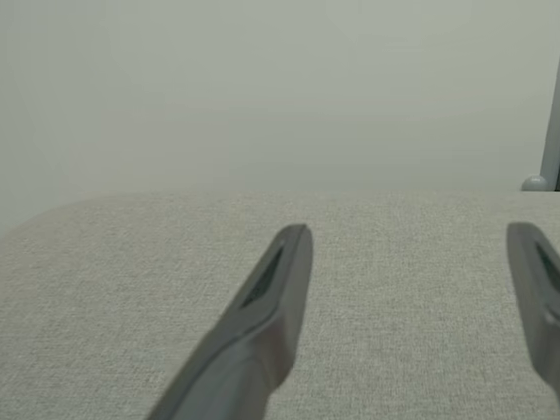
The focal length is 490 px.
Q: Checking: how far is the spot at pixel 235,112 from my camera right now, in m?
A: 0.780 meters
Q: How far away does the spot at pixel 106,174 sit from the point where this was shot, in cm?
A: 88.8 centimeters
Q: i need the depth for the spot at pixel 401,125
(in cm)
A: 72.5 centimeters
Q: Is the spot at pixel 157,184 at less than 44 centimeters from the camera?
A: No
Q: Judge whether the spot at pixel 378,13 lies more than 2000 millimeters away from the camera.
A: No
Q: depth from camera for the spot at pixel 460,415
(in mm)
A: 218 millimeters
